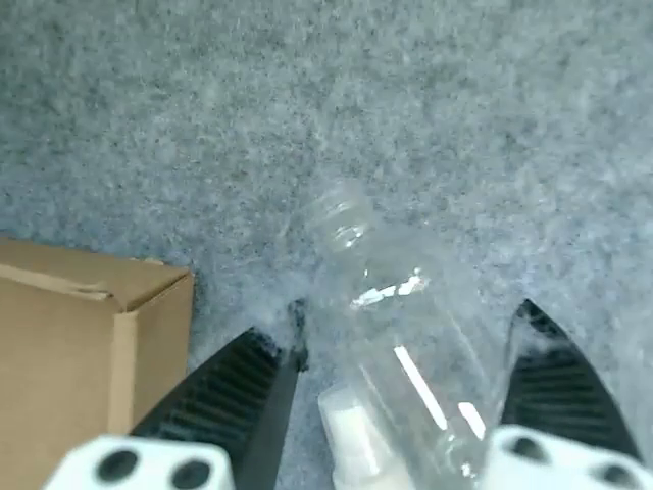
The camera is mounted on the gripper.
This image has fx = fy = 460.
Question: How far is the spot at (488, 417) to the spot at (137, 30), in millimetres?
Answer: approx 153 millimetres

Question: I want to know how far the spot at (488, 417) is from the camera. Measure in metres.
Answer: Maybe 0.135 metres.

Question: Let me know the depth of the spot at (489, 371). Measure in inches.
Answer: The spot at (489, 371) sits about 5.3 inches away.

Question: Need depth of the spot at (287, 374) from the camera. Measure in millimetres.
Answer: The camera is 108 millimetres from the spot at (287, 374).

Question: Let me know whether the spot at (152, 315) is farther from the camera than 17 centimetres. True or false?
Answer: false

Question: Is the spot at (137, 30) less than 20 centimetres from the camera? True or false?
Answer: true

